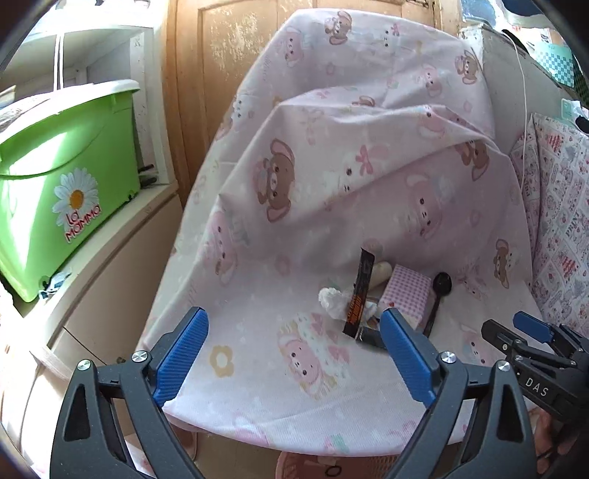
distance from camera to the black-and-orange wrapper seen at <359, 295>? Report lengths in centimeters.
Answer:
22.5 cm
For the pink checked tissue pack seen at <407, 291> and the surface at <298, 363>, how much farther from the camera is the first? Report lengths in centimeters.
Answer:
3.0 cm
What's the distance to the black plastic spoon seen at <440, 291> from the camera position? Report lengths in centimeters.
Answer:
24.9 cm
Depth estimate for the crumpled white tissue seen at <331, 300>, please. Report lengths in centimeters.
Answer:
21.1 cm
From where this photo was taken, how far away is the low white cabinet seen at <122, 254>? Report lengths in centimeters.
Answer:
34.8 cm
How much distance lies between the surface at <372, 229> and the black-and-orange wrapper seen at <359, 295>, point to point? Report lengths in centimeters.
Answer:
8.0 cm
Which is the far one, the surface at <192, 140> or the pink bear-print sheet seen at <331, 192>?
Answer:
the surface at <192, 140>
